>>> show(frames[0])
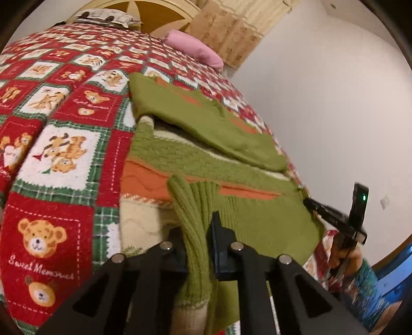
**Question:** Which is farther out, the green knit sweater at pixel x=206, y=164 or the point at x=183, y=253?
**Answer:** the green knit sweater at pixel x=206, y=164

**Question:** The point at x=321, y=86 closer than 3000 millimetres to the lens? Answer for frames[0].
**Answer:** yep

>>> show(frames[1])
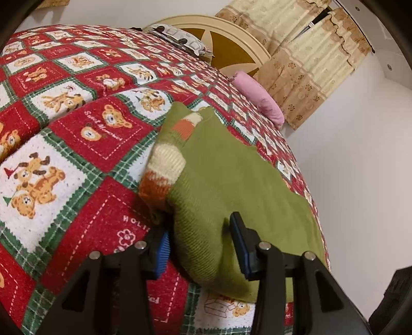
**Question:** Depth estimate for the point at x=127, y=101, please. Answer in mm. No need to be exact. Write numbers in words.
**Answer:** one hundred seventy millimetres

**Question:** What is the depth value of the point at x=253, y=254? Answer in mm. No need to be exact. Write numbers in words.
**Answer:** seventy-three millimetres

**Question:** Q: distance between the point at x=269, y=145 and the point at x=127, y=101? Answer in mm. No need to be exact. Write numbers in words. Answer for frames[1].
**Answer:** five hundred fourteen millimetres

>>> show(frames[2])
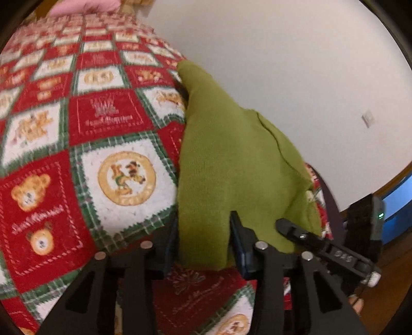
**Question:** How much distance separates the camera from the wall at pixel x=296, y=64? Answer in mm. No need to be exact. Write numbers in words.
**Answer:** seven hundred ten millimetres

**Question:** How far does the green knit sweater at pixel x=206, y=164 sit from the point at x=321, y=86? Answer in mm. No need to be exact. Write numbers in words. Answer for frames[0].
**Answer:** one thousand seven hundred ninety-eight millimetres

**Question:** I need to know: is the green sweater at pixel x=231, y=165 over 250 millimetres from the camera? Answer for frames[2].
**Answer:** nope

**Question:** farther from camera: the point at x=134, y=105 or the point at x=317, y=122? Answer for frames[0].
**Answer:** the point at x=317, y=122

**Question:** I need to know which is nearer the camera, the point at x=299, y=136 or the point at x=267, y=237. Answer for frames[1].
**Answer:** the point at x=267, y=237

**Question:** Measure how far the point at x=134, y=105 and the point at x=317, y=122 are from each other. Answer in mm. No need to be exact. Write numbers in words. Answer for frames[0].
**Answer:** one thousand six hundred twenty-one millimetres

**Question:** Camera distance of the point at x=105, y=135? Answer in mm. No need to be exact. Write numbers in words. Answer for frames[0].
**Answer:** one hundred forty millimetres

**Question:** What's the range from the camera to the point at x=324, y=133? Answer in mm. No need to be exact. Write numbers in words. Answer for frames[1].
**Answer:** one thousand four hundred ninety-five millimetres

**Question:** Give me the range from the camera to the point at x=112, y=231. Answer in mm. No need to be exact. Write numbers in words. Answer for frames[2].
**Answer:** ninety-eight millimetres

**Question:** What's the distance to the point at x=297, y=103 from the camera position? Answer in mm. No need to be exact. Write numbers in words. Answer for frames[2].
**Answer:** eight hundred twenty-nine millimetres

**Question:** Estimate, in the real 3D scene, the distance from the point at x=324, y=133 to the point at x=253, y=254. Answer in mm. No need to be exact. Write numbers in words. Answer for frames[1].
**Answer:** two thousand one hundred sixty-nine millimetres

